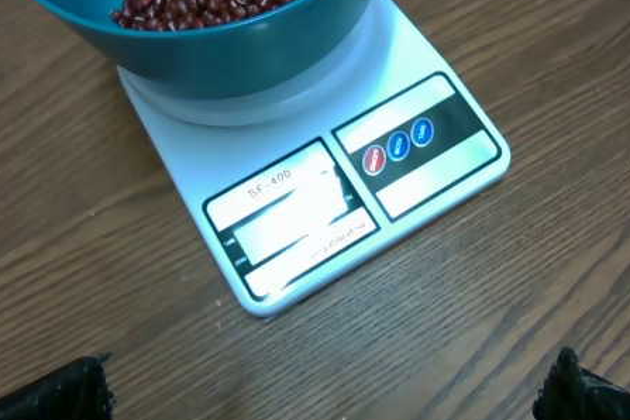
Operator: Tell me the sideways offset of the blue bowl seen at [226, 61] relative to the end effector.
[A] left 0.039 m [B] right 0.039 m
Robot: A
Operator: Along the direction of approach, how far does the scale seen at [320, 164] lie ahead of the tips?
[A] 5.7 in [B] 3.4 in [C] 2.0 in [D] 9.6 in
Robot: A
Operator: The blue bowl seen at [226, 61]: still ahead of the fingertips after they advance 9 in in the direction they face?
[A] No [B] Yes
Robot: A
